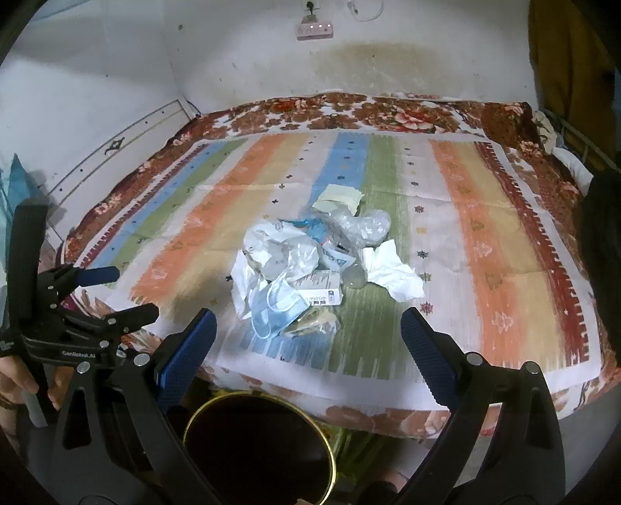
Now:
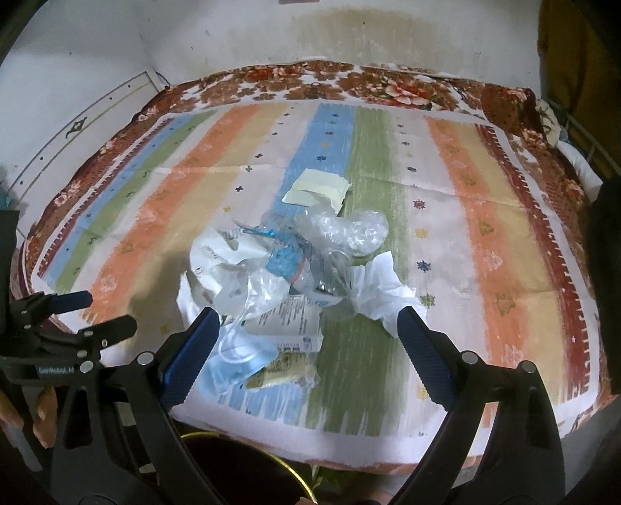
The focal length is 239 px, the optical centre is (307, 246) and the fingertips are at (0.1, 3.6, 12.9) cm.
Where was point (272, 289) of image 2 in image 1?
[306, 259]
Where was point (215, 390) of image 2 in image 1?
[257, 340]
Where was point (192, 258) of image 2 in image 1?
[245, 241]
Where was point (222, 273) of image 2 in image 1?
[271, 246]
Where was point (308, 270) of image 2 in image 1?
[332, 249]
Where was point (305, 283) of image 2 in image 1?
[329, 258]
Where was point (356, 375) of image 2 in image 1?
[369, 330]
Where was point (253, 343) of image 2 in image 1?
[291, 296]
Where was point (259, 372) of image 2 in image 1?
[293, 322]
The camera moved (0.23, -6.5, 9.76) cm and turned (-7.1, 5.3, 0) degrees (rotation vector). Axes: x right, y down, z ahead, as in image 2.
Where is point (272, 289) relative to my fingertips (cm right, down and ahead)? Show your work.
In image 1: (306, 259)
Lens distortion: small
Corrected for the turn = (306, 259) rotated by (7.1, -5.3, 0) degrees = (284, 229)
Parallax in y = 229 - 289 = -60 px
Pixels from centre = 229 - 246 = -17 px
Depth = (focal length * move down - pixels from centre * move ahead) / parallax = (239 * (-6.5) - (-17) * 9.76) / (-60) = (-1553.5 - (-165.92)) / (-60) = -1387.58 / (-60) = 23.1 cm
Right of the camera ≈ -3.5 cm
Down from the camera ≈ 4.3 cm
Offset = (right, down, depth) - fingertips = (-3.5, 4.3, 23.1) - (0.1, 3.6, 12.9) = (-3.6, 0.7, 10.2) cm
Is that point where the fingertips would close? no
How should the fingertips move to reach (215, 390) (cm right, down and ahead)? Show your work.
In image 1: (257, 340)
Lens distortion: too large to triangulate
Depth ≈ 22.1 cm
Right of the camera ≈ -10.5 cm
Down from the camera ≈ 16.4 cm
Offset = (right, down, depth) - fingertips = (-10.5, 16.4, 22.1) - (0.1, 3.6, 12.9) = (-10.6, 12.8, 9.2) cm
Is that point where the fingertips would close? no
